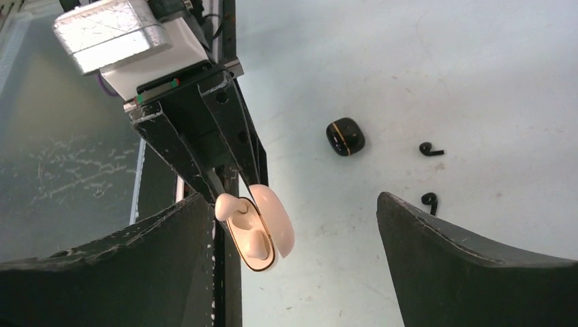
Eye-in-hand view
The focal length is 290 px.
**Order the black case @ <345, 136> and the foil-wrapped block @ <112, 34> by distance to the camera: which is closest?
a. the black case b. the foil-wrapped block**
b. the foil-wrapped block

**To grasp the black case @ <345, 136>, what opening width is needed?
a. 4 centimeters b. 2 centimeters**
a. 4 centimeters

